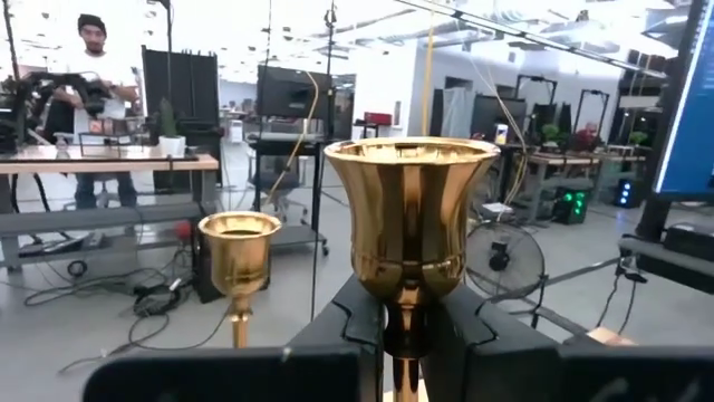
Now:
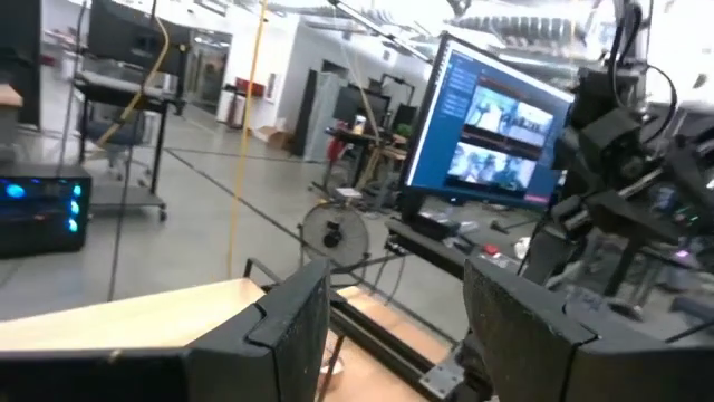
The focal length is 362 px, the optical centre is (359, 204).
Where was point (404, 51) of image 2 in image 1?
[536, 47]
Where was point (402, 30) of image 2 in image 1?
[529, 25]
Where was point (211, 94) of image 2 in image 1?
[342, 132]
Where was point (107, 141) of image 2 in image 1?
[276, 187]
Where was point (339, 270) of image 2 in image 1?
[511, 295]
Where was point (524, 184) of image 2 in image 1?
out of view
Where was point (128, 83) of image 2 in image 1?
[290, 133]
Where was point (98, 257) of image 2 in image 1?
[280, 292]
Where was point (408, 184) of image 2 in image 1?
[657, 191]
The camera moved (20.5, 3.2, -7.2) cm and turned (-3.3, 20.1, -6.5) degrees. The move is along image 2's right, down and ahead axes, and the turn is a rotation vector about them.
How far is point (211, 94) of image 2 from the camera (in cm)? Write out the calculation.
Match in image 1: (342, 132)
Lens distortion: small
Without the rotation = (342, 132) rotated by (3.3, -20.1, 6.5) degrees = (217, 94)
Shift in x = 217 - 211 = 6 px, too small to triangulate
Depth by eye ≈ 607.8 cm
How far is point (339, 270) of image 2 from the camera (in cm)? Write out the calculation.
Match in image 1: (511, 295)
Lens distortion: small
Without the rotation = (511, 295) rotated by (3.3, -20.1, 6.5) degrees = (366, 276)
Shift in x = 366 - 339 = 27 px
Pixels from centre = 366 - 359 = 7 px
Depth = (focal length × move right - pixels from centre × move ahead) / shift = (362 × 20.5 - 7 × (-7.2)) / 27 = (7421 - (-50.4)) / 27 = 7471.4 / 27 = 276.7 cm
